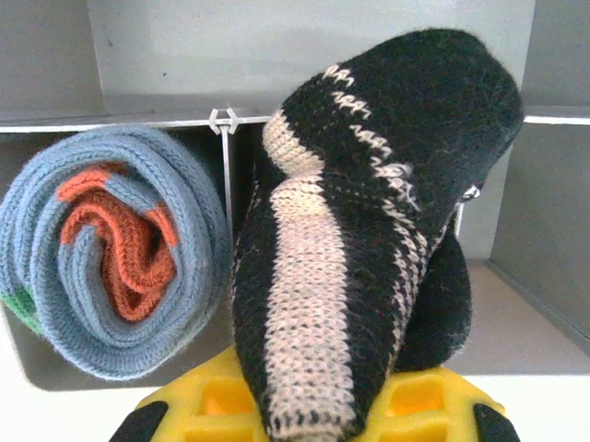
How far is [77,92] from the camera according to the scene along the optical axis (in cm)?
14.1

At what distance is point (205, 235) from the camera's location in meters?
0.084

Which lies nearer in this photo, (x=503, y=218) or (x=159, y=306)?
(x=159, y=306)

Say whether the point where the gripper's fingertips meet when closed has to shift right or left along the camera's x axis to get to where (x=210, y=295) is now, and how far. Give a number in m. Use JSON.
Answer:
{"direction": "left", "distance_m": 0.021}

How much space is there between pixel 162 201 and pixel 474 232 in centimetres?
15.7

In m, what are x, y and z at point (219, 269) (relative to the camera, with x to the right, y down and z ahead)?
(-0.019, 0.011, 0.090)

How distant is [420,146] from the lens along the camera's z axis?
0.230ft

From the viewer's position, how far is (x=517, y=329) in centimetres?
14.4

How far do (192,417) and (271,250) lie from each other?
3.2 centimetres

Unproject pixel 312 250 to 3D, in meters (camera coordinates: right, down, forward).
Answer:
(0.003, 0.005, 0.069)

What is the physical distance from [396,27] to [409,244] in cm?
12.2

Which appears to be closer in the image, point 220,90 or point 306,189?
point 306,189

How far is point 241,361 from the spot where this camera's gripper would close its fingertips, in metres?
0.032

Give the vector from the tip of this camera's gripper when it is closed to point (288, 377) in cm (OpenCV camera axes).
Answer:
(-0.2, -1.1, -3.5)

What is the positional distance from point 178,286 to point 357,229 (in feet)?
0.140

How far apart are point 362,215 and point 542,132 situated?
12.6 centimetres

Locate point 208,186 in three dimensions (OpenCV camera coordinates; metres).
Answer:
(-0.020, -0.009, 0.086)

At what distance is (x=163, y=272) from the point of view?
82 millimetres

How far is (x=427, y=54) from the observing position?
0.241ft

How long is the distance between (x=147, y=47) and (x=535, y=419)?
0.988 ft

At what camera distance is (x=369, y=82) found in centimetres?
7.3

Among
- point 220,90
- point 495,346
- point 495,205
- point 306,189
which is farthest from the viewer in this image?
point 495,205

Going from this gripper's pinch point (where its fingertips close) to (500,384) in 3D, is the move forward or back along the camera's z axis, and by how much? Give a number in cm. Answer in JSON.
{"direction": "forward", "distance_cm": 3.3}

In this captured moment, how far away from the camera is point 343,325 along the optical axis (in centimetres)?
6.2

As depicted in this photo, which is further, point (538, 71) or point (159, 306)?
point (538, 71)

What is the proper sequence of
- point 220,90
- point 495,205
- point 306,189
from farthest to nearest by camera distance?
point 495,205
point 220,90
point 306,189

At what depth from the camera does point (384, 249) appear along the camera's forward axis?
6.9cm
